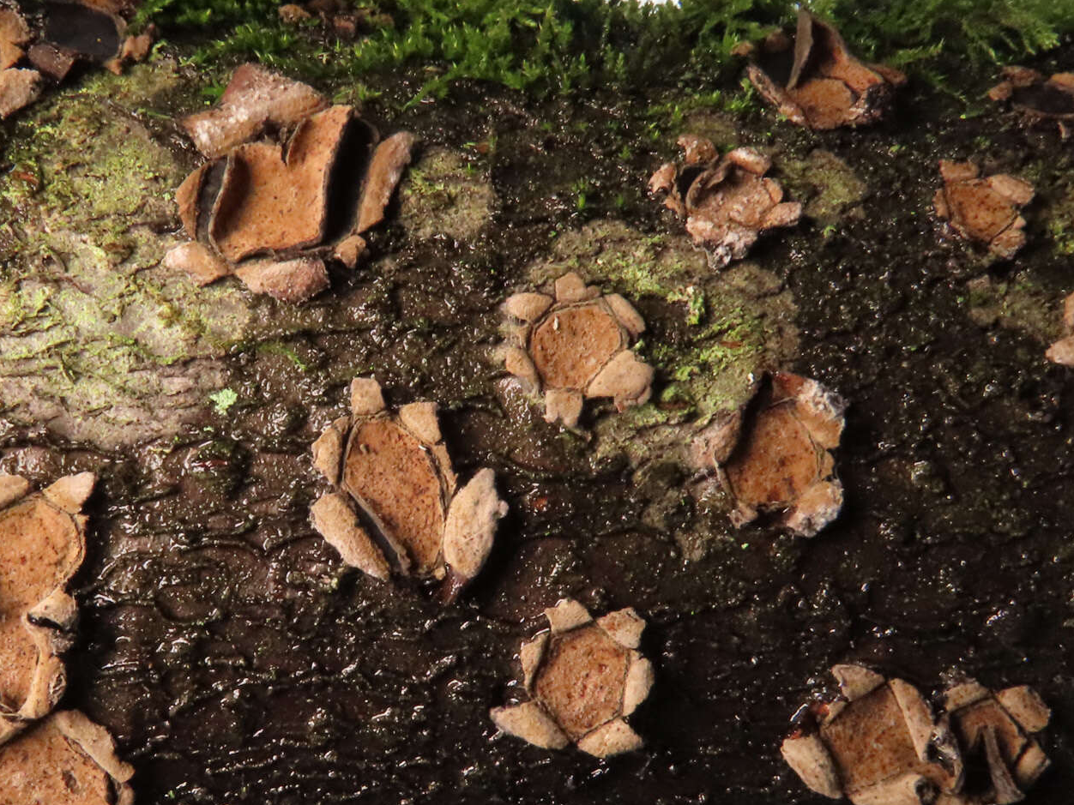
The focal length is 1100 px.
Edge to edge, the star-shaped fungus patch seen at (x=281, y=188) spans 0.6 in.
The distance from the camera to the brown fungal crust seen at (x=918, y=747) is 2.8 in.
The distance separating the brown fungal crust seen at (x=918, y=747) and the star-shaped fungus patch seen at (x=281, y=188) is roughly 2.1 in.
